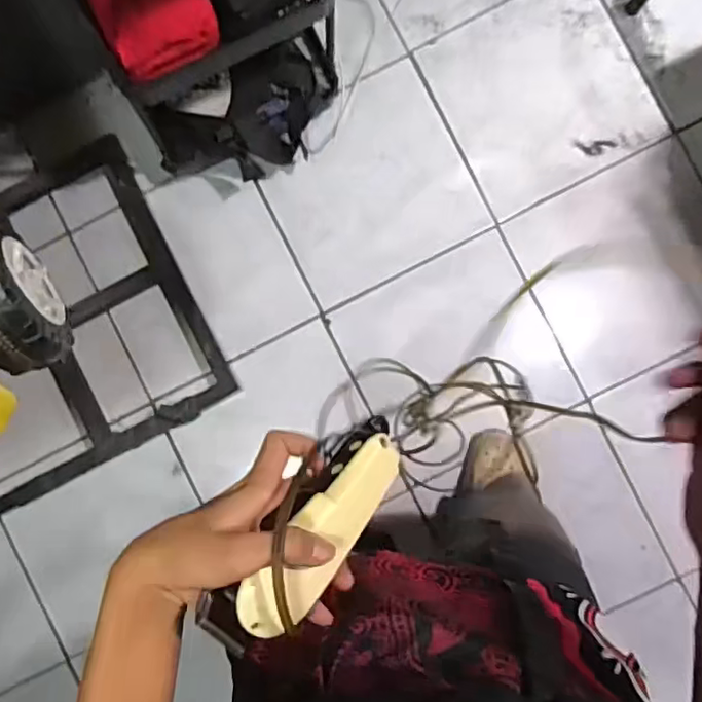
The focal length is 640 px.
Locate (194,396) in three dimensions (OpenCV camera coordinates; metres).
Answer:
(-0.328, 0.102, 1.300)

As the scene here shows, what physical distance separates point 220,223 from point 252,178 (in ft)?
0.36

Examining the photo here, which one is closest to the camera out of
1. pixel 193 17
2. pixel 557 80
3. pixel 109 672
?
pixel 109 672

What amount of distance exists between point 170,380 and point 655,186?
1.06 meters

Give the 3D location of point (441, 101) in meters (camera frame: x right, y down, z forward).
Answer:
(0.178, -0.495, 1.377)

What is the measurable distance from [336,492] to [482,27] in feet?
4.19

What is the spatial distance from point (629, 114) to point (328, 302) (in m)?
0.69

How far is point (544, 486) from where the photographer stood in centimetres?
123.7

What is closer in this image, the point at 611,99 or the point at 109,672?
the point at 109,672

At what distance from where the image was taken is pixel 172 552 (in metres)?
0.34

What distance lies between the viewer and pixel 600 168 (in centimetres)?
136.2

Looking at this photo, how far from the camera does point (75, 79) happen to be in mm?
1348

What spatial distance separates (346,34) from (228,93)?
30.7 centimetres

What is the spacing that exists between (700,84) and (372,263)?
735 millimetres

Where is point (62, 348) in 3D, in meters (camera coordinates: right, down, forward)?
(-0.296, 0.001, 0.634)

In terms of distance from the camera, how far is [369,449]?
389 millimetres

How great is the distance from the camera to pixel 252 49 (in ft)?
3.54

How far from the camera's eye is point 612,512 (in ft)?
3.78

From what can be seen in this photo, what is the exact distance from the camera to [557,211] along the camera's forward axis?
137.1 centimetres

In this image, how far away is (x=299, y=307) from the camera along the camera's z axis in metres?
1.33

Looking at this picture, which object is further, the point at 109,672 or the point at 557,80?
the point at 557,80

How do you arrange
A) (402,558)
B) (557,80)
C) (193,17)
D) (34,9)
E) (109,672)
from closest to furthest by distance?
1. (109,672)
2. (402,558)
3. (193,17)
4. (34,9)
5. (557,80)

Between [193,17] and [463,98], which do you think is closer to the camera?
[193,17]
